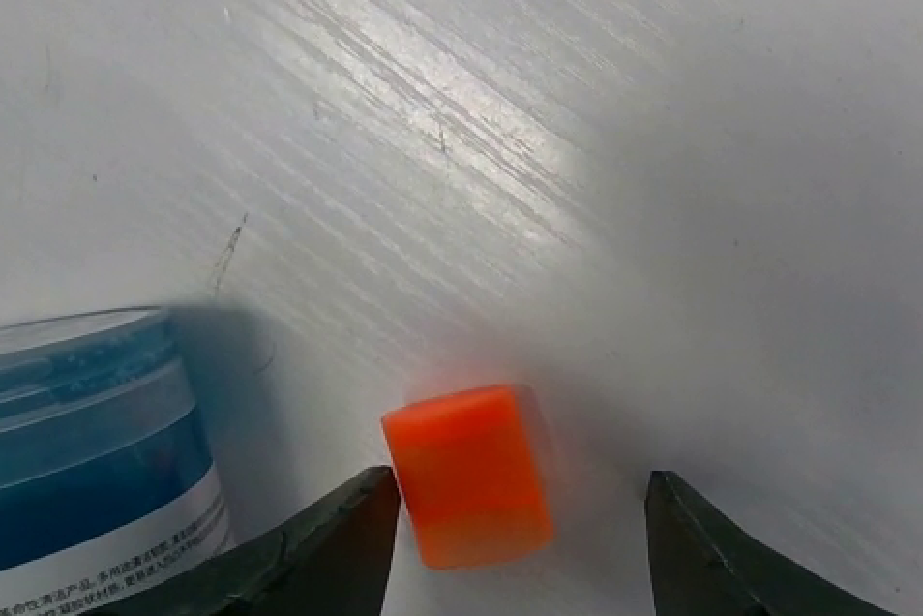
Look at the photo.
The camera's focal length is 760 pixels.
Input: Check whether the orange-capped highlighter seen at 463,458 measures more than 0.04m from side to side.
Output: Nope.
